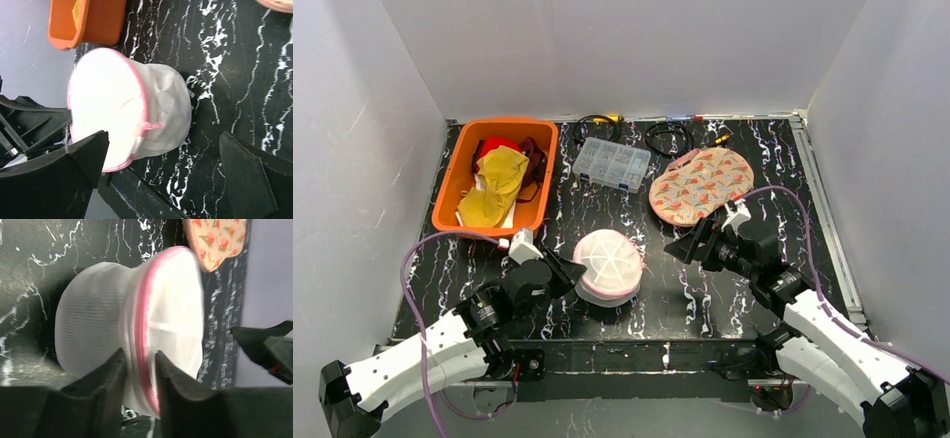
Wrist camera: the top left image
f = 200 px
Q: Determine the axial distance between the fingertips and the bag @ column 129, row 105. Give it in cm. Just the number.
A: 6.9
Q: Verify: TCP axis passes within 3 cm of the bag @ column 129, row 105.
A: No.
